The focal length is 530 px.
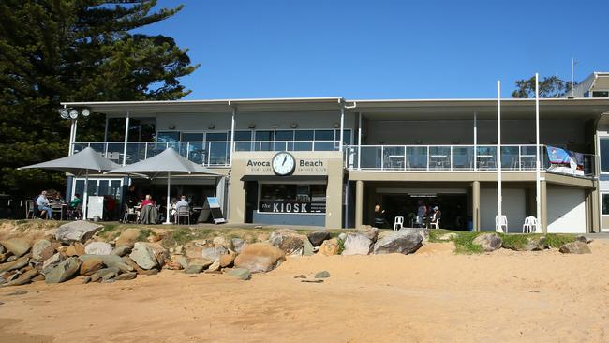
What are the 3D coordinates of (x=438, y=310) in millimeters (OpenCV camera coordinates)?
(2387, 2487, 9523)

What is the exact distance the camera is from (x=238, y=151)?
2208 centimetres

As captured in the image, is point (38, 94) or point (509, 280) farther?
point (38, 94)

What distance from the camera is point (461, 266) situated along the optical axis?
1393 cm

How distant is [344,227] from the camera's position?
68.0 ft

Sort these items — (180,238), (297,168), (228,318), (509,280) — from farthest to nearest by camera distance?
(297,168), (180,238), (509,280), (228,318)

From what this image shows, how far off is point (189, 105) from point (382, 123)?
8576mm

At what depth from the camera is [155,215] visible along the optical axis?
19.6 metres

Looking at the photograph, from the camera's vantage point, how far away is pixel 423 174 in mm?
20781

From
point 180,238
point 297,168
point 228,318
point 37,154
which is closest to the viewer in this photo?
point 228,318

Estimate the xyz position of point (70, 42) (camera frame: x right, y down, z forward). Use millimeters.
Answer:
(-12849, -7081, 29281)

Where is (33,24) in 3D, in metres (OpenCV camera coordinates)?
(-14.21, -7.68, 27.91)

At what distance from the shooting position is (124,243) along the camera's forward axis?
17156 millimetres

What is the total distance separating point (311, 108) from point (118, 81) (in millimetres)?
11805

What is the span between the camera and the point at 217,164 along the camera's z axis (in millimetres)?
22578

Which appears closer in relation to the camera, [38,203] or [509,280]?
[509,280]

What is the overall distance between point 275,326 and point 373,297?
2804 mm

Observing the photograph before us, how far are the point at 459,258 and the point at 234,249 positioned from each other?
22.1 feet

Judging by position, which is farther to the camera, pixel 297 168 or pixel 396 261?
pixel 297 168

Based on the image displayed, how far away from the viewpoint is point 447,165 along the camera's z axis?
20703mm

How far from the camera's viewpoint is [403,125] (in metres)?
23.8

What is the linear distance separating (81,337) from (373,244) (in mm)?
9206

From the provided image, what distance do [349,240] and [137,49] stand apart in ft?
69.1
